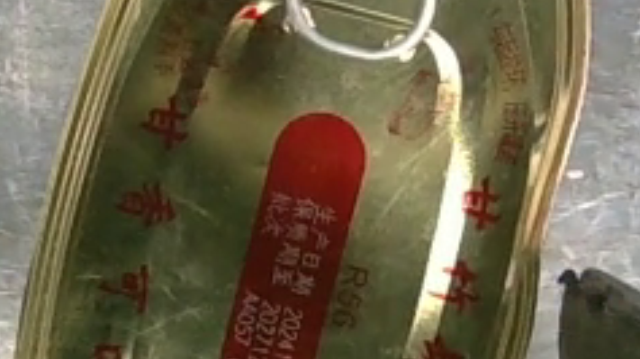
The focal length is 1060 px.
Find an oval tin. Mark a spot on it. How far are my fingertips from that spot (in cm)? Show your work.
Where the fingertips would meet: at (254, 308), depth ≈ 14.9 cm
Oval tin: at (276, 314), depth ≈ 15.8 cm
Forward = object depth - fingertip depth = 15.8 - 14.9 = 0.9 cm
Right of the fingertips ≈ 0.3 cm
Down from the fingertips ≈ 0.2 cm
Straight-line distance = √(forward² + right² + down²) = √(0.9² + 0.3² + 0.2²) = 1.0 cm
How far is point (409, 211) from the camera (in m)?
0.154
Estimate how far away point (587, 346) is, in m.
0.140
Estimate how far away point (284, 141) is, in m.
0.154
